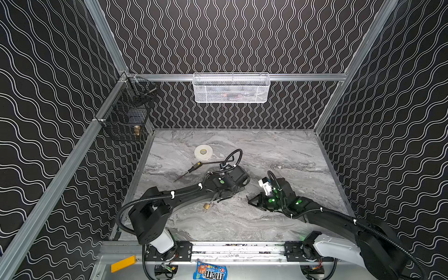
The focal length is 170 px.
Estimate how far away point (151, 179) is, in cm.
98.6
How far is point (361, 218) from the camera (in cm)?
85.8
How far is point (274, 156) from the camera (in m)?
1.08
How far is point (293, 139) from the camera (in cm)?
116.8
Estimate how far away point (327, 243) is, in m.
0.60
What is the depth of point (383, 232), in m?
0.44
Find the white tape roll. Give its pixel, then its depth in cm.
(203, 152), 108.6 cm
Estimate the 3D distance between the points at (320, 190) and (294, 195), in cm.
38.1
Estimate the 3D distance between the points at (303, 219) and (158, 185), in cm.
73.6
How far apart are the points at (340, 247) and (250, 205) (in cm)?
41.2
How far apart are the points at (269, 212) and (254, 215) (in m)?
0.08
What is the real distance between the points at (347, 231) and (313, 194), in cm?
47.3
